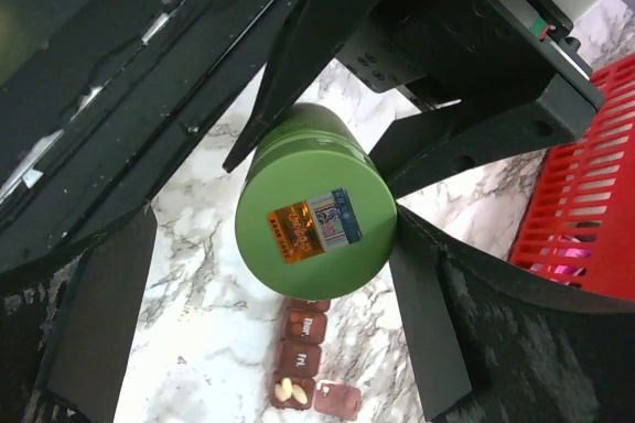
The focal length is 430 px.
Fingertips to the green pill bottle: how far? Use centimetres.
2.6
